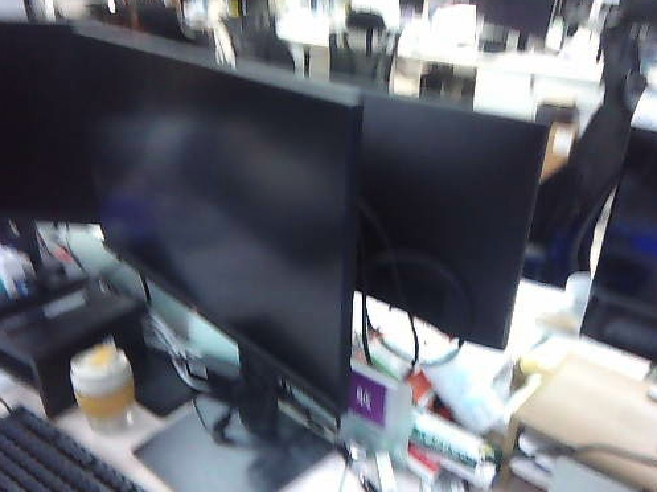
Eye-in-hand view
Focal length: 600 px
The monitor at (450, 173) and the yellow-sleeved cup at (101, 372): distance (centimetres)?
Estimated: 58.6 centimetres.
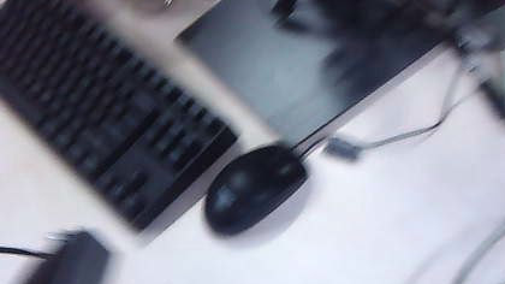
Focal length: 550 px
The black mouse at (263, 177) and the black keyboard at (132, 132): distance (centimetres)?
Estimated: 14.8 centimetres.
